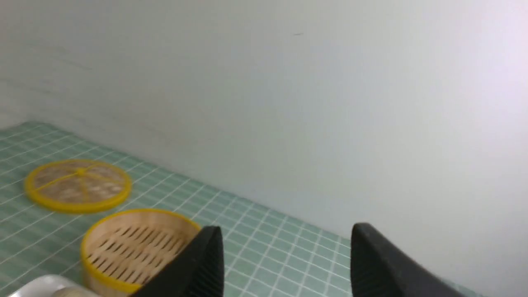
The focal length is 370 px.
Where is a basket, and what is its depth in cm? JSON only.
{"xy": [136, 239], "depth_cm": 75.1}
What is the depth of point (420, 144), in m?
0.805
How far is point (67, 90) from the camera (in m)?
1.065
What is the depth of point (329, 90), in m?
0.819
